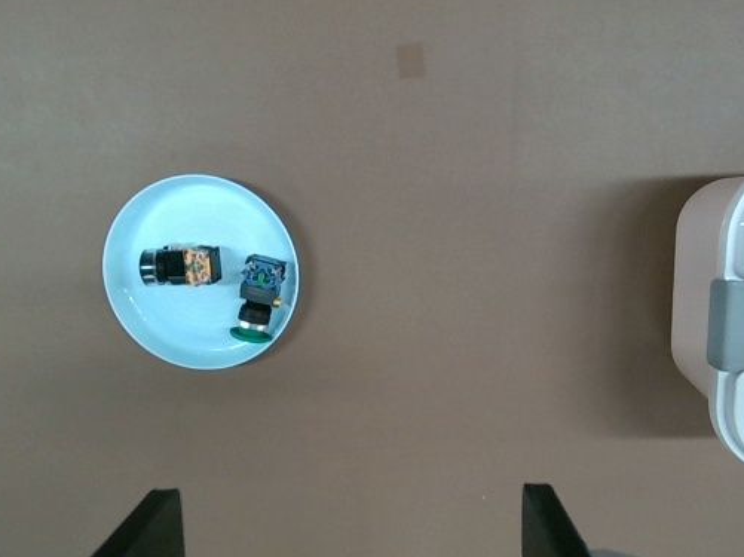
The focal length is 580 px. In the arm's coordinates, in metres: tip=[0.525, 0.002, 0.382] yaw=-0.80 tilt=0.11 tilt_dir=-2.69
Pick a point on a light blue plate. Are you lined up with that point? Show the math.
Light blue plate: pixel (181, 324)
Going straight down, the gripper lands at: (395, 266)
Gap right in the picture ≈ -0.209 m
Gap up in the picture ≈ -0.053 m
Picture right, in the arm's axes = (cos(yaw), sin(yaw)) = (cos(-0.80), sin(-0.80)) = (0.697, -0.717)
Picture up, in the arm's axes = (-sin(yaw), cos(yaw)) = (0.717, 0.697)
Move = gap right · picture right + gap up · picture up = -0.209 · (0.697, -0.717) + (-0.053) · (0.717, 0.697) = (-0.184, 0.113) m
New position = tip + move = (0.525, 0.002) + (-0.184, 0.113) = (0.341, 0.115) m
Length of the move = √((-0.184)² + 0.113²) = 0.216 m
Lined up (within 0.02 m)? 0.216 ≥ 0.02, so no
